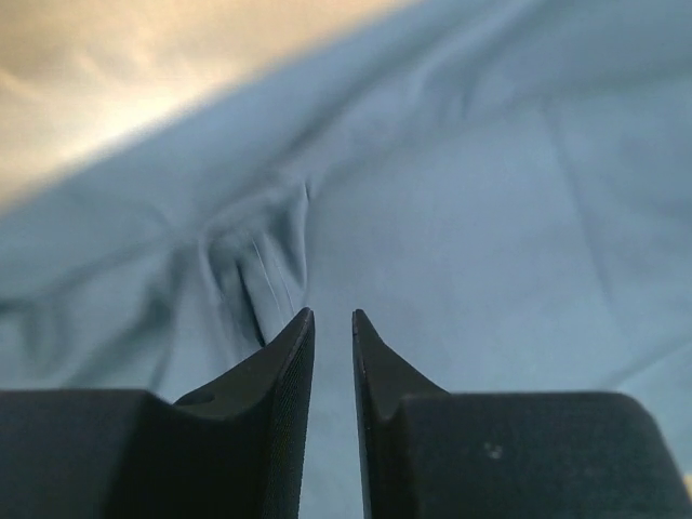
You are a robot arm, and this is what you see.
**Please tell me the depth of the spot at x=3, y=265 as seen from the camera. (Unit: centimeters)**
19 centimeters.

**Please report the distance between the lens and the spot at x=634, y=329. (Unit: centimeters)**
26 centimeters.

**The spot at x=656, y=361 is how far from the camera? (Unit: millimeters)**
269 millimeters.

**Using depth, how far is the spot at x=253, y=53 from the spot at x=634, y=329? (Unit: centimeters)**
27 centimeters.

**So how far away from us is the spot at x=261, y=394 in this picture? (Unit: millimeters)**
76 millimeters.

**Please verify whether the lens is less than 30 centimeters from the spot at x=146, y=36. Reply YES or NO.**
YES.

